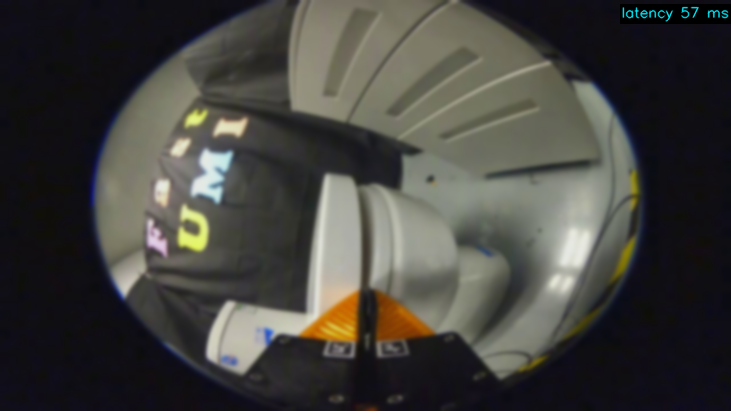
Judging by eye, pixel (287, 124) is 976 mm from the camera.
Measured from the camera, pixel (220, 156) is 844 mm away.
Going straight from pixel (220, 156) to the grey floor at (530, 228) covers 1529 mm.
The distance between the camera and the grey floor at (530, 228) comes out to 349 mm.
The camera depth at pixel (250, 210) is 903 mm.
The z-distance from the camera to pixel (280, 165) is 961 mm.
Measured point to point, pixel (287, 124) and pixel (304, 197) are 572 mm apart.
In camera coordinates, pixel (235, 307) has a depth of 393 mm.
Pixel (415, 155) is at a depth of 1071 mm.
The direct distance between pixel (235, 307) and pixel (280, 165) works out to 878 mm.
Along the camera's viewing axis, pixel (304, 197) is 996 mm out.
